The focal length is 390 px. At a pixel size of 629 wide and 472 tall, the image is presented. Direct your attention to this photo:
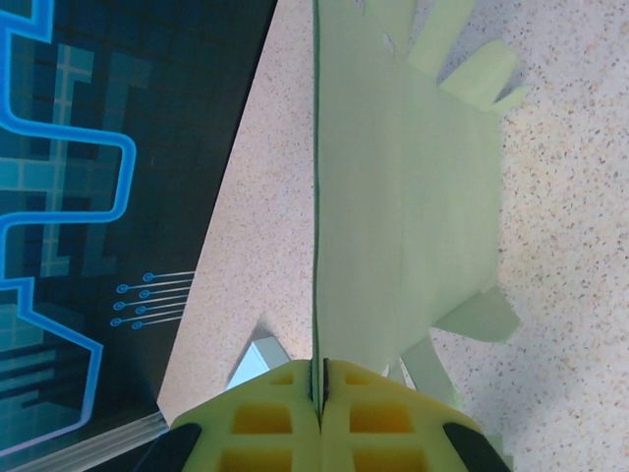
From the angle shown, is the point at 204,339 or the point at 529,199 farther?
the point at 204,339

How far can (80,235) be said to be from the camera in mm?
528

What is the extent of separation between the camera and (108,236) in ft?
1.819

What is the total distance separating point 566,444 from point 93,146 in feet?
1.902

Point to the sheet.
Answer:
(403, 197)

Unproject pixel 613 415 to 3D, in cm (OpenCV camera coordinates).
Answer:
(22.3, 13.1, 28.5)

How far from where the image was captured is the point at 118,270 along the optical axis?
59.8cm

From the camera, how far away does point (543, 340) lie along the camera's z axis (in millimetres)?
315

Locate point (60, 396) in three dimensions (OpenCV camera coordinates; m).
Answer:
(-0.451, 0.277, 0.672)

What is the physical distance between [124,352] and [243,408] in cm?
74.4

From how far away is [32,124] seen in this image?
42.2 cm

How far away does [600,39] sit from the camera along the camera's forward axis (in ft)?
0.911

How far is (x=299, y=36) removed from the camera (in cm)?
48.6

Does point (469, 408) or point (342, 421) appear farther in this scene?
point (469, 408)

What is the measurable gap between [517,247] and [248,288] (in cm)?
39.0

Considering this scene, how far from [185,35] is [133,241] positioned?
303 mm

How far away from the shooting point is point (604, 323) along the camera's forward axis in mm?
286

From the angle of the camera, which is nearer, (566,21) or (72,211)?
(566,21)
